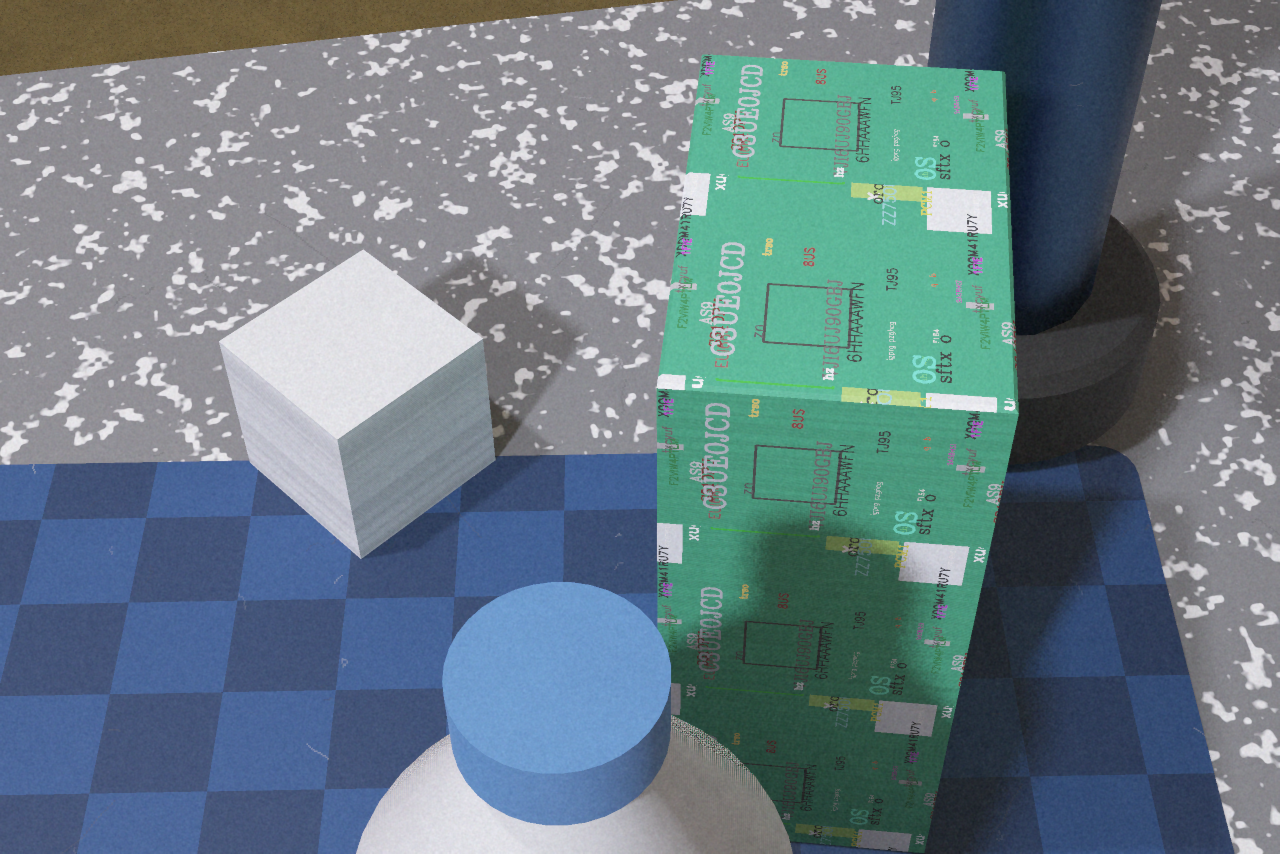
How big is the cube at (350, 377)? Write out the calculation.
Physical span ~ 6.8 cm
Edges: (290, 296), (440, 500)
Span in the image = sqrt((440 - 290)**2 + (500 - 296)**2) = 253 px
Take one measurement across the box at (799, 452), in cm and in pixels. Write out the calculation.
Physical span ~ 6.3 cm
Edges: (657, 444), (1007, 464)
Span in the image = sqrt((1007 - 657)**2 + (464 - 444)**2) = 351 px
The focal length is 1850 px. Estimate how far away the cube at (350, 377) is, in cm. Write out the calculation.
Depth = focal length * physical span / span in the image = 1850 * 6.8 / 253 = 49.7 cm
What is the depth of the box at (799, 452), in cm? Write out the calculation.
Depth = focal length * physical span / span in the image = 1850 * 6.3 / 351 = 33.2 cm
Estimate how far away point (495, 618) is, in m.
0.248
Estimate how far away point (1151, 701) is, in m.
0.465
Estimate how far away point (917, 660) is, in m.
0.379
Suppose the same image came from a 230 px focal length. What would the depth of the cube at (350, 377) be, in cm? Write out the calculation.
Depth = focal length * physical span / span in the image = 230 * 6.8 / 253 = 6.2 cm
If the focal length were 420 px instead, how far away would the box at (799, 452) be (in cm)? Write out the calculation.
Depth = focal length * physical span / span in the image = 420 * 6.3 / 351 = 7.5 cm
